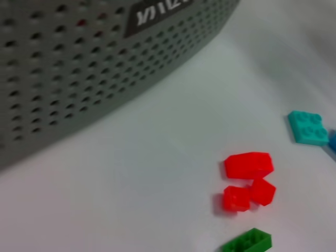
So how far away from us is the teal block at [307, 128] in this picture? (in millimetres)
300 mm

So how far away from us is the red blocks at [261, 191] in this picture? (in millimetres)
246 mm

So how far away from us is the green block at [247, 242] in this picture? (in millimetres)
220 mm

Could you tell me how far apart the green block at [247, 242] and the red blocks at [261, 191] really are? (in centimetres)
4.3 cm

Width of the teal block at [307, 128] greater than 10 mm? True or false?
True

